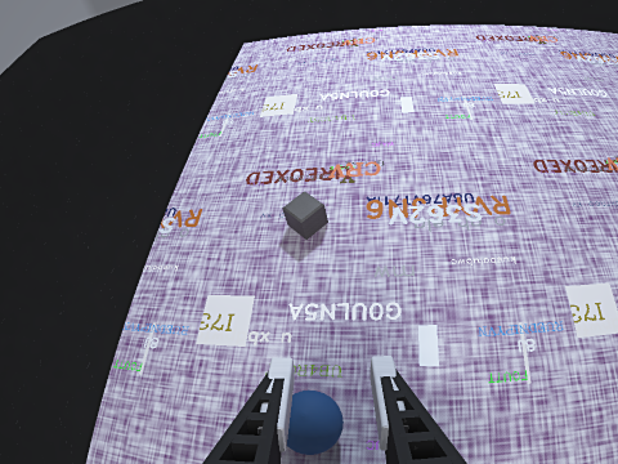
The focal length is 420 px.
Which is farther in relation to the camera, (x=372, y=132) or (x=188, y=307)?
(x=372, y=132)

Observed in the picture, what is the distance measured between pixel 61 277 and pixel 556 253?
5.839 feet

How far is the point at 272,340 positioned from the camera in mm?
295

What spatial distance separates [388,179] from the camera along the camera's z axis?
0.375m

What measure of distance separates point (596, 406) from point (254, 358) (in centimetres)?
24.2

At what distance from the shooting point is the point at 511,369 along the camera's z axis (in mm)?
246

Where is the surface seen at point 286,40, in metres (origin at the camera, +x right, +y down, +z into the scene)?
(-0.037, -0.300, 0.608)

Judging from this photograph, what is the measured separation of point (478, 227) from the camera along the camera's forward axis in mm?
323

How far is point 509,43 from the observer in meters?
0.508

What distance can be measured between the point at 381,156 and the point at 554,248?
183mm

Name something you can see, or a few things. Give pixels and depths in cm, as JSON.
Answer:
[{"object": "ball", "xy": [313, 423], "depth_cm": 21.5}, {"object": "block", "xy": [305, 214], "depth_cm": 33.2}]

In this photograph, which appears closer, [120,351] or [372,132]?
[120,351]

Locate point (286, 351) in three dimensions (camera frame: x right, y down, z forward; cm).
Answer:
(-1.6, 8.4, 28.7)

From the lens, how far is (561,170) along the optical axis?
0.344m

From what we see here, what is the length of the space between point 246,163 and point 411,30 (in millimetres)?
349

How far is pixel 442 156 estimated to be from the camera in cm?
38.2

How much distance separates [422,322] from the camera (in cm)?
28.1
